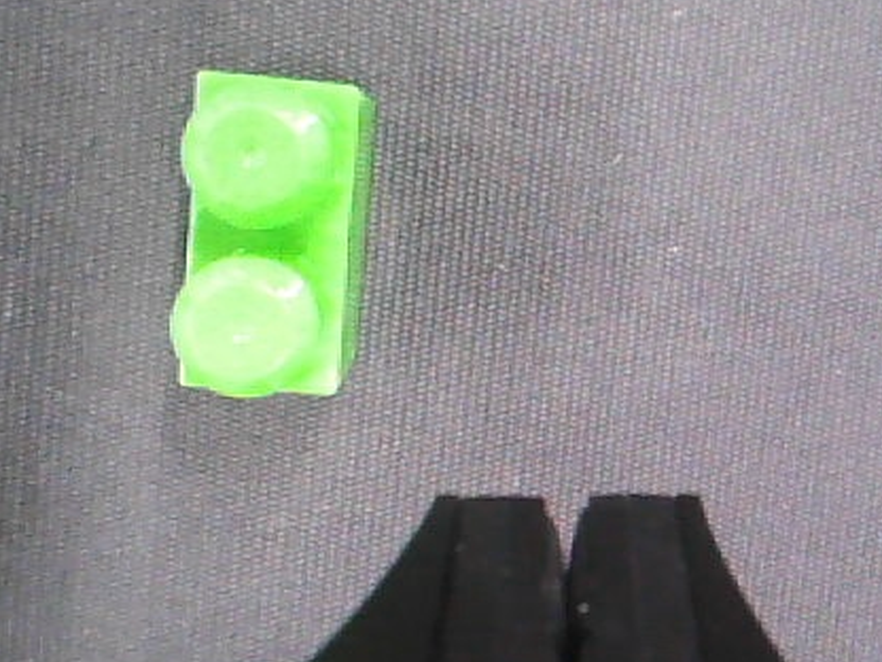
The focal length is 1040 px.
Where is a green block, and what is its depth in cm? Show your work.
Position in the image: (278, 153)
Edges: (260, 395), (282, 80)
Span in pixels = sqrt((282 - 260)**2 + (395 - 80)**2) = 316 px
Real span ~ 5.9 cm
Depth = focal length * real span / span in pixels = 1040 * 5.9 / 316 = 19.4 cm
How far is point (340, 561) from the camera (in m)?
0.246
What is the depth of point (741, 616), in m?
0.090
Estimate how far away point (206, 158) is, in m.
0.192
